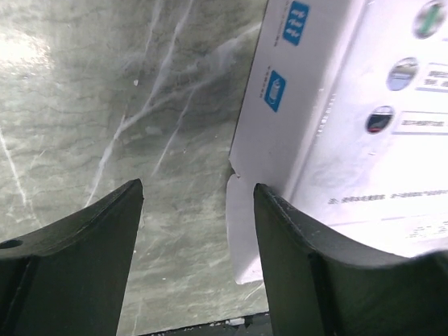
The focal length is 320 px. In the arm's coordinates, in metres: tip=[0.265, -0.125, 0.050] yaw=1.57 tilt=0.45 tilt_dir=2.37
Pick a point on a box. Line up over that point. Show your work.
Box: pixel (353, 122)
Going straight down, the gripper lands at: (177, 144)
Offset right in the image ~ 0.060 m
Offset up in the image ~ 0.036 m
Image right, in the arm's axes = (cos(yaw), sin(yaw)) = (cos(1.57), sin(1.57)) = (0.001, 1.000)
Image up, in the arm's axes = (-sin(yaw), cos(yaw)) = (-1.000, 0.001)
Move = offset right * image right + offset up * image up = 0.060 * (0.001, 1.000) + 0.036 * (-1.000, 0.001) = (-0.036, 0.060) m
Goal = tip + move = (0.265, -0.125) + (-0.036, 0.060) = (0.229, -0.065) m
Distance to move = sqrt((-0.036)**2 + 0.060**2) = 0.070 m
Lined up to begin with (within 0.02 m)? 0.070 >= 0.02, so no
